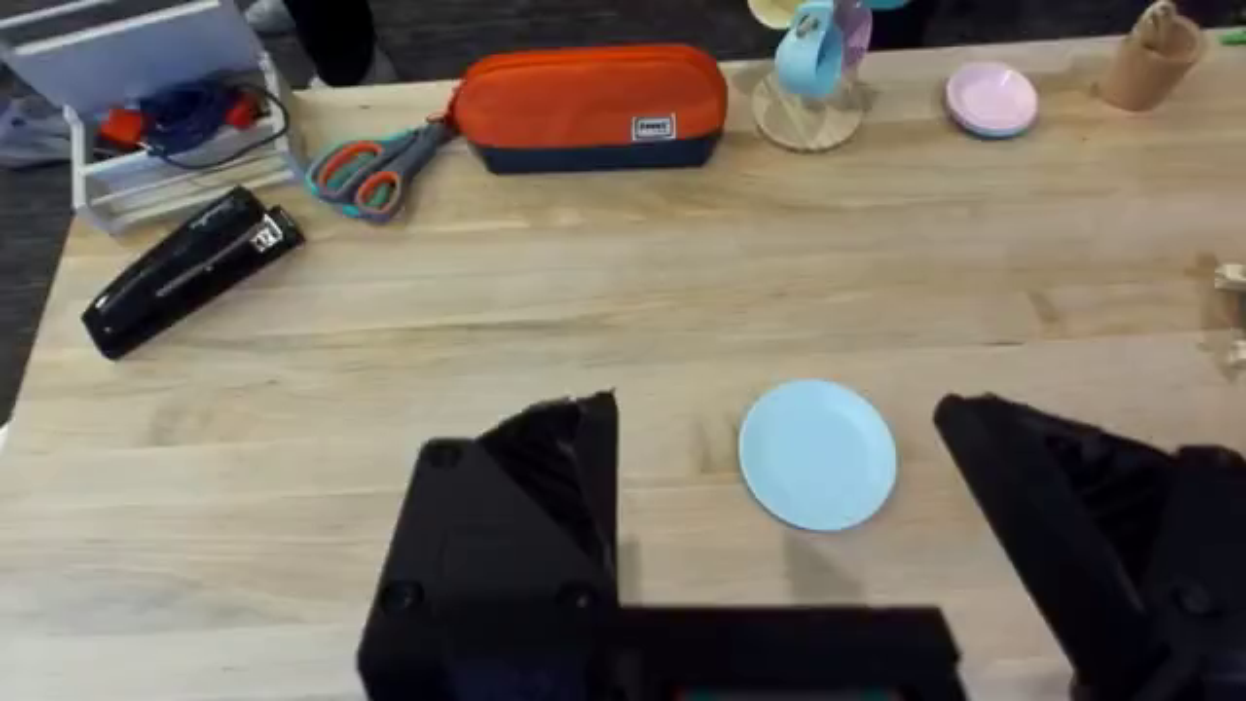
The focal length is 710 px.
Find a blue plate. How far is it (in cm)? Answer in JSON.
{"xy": [818, 452], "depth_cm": 52.8}
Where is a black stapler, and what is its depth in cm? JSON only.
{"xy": [191, 271], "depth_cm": 58.7}
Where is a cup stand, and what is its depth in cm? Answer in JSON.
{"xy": [808, 127], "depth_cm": 64.6}
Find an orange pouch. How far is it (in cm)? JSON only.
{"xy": [590, 104], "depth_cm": 59.1}
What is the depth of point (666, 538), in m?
0.51
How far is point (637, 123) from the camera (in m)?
0.60
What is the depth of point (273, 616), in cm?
50.4
